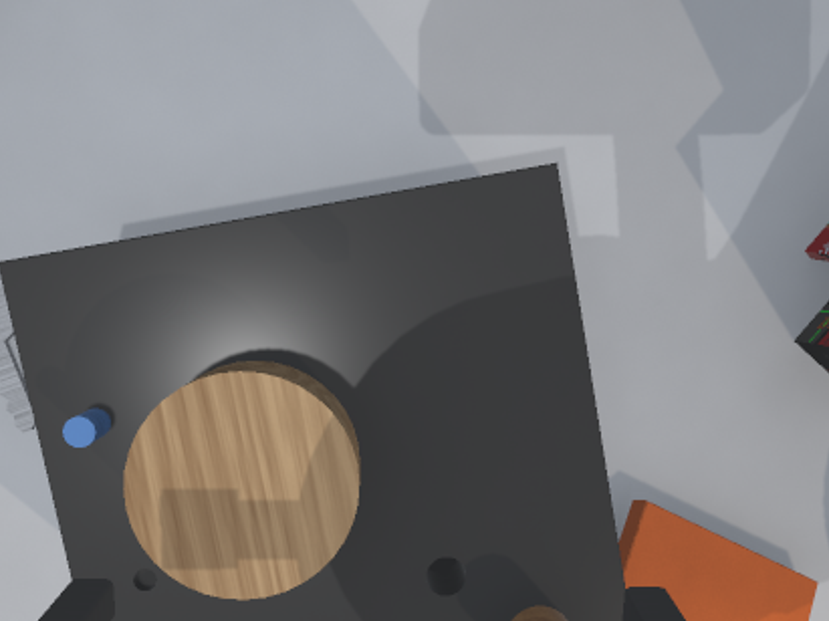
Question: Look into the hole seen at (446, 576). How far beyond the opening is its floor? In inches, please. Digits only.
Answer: 0.6

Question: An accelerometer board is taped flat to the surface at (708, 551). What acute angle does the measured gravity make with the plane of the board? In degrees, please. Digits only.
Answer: 71

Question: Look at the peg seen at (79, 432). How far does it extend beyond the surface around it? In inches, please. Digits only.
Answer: 0.4

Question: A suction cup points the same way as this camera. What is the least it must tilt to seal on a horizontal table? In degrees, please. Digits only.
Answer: 5

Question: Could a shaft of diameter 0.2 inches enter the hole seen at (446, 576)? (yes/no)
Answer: yes

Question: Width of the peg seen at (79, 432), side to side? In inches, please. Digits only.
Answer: 0.3

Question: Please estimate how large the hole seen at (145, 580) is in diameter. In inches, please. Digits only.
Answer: 0.2

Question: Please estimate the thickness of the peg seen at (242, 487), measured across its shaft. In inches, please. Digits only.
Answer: 1.9

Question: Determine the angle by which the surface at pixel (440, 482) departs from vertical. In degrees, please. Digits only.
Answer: 90

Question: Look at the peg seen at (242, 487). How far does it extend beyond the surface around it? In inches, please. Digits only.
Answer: 0.8

